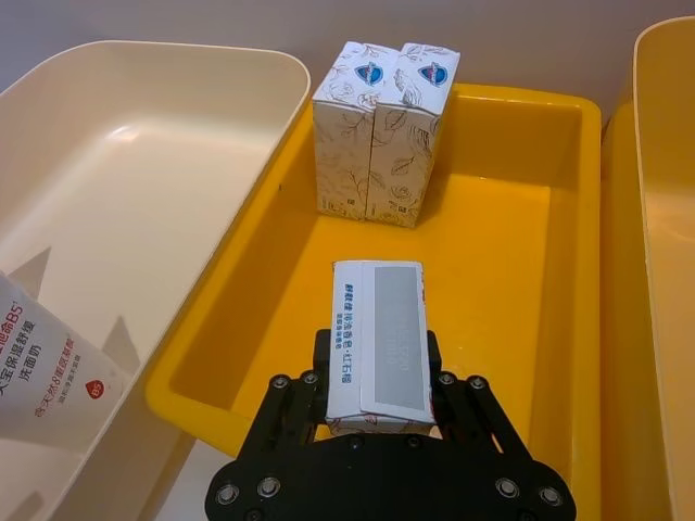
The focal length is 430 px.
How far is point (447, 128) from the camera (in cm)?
29.3
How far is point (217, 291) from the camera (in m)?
0.207
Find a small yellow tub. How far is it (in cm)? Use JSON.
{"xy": [505, 236], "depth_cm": 28.9}
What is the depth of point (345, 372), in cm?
14.5
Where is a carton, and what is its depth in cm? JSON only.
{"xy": [411, 103], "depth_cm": 22.0}
